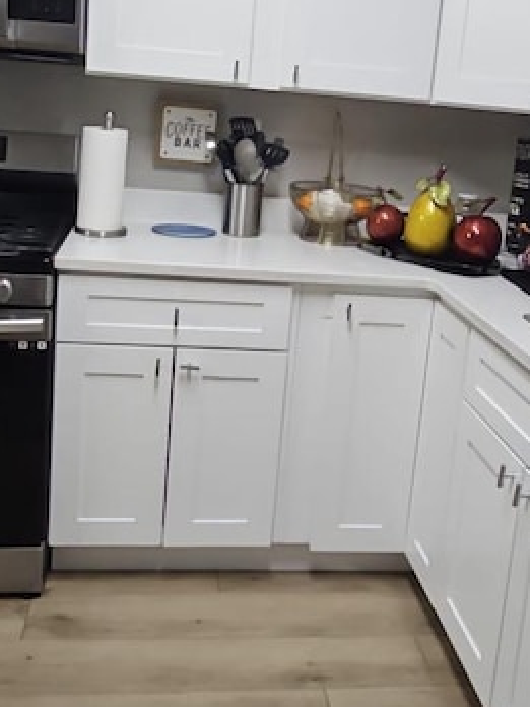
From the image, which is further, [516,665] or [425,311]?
[425,311]

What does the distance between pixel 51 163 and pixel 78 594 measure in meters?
1.28

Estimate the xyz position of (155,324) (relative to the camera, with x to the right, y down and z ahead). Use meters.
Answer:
(-0.29, -0.09, 2.29)

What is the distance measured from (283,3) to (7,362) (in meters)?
1.27

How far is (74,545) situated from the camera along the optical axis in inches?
98.1

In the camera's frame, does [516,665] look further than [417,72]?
No

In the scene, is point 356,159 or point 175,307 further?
point 356,159

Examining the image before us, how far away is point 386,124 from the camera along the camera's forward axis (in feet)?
9.22

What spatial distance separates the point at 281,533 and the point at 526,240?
116 cm

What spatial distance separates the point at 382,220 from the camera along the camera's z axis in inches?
99.3

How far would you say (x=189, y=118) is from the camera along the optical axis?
8.84 ft

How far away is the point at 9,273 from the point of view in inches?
84.4

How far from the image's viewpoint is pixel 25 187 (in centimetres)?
262

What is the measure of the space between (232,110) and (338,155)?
386mm

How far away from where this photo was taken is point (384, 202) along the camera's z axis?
2.67 m

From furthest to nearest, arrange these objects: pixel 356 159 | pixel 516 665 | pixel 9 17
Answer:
1. pixel 356 159
2. pixel 9 17
3. pixel 516 665

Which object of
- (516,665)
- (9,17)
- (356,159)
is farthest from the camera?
(356,159)

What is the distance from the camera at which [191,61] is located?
2384mm

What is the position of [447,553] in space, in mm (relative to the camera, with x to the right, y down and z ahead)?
(469, 497, 2239)

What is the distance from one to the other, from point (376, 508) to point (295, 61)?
4.36ft

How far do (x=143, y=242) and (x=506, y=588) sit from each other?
51.7 inches

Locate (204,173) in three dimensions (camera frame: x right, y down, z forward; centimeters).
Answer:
(-20, -61, 277)

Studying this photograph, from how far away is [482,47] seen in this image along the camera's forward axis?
2381 mm
